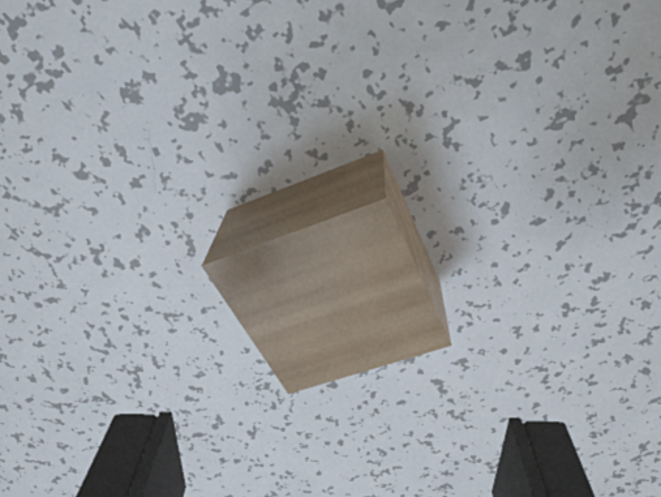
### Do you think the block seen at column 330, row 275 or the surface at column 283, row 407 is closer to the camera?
block seen at column 330, row 275

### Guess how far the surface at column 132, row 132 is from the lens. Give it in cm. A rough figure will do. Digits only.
15

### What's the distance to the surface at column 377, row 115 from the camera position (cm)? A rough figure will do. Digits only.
15

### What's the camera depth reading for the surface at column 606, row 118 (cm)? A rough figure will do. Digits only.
14

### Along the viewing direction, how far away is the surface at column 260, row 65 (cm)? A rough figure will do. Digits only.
14

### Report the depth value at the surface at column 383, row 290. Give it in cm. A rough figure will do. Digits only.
14

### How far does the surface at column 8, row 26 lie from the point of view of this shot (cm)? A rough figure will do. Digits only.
14

